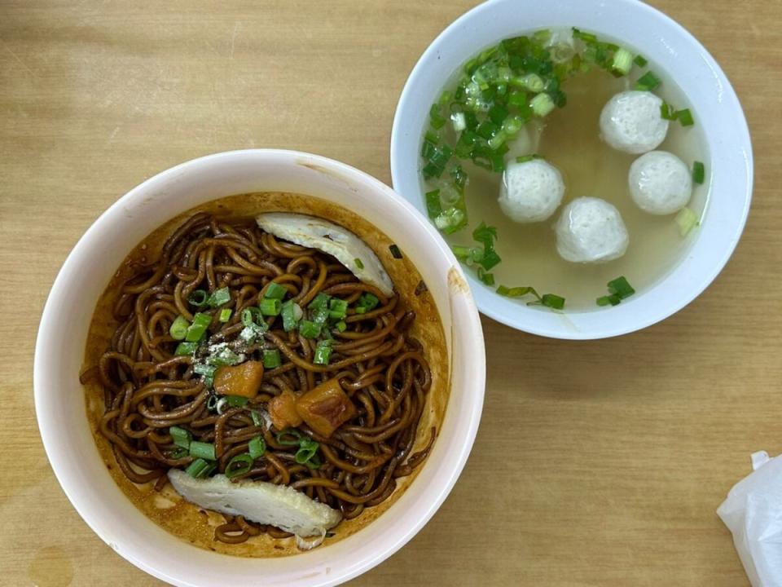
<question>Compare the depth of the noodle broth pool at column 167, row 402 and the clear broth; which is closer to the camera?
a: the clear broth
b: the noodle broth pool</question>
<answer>b: the noodle broth pool</answer>
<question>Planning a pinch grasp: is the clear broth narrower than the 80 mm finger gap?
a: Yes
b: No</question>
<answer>b: No</answer>
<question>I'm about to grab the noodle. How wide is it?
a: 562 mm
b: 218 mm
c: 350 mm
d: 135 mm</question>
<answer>d: 135 mm</answer>
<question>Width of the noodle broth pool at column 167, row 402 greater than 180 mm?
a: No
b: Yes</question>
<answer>a: No</answer>
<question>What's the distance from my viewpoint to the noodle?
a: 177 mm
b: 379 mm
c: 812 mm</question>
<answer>b: 379 mm</answer>
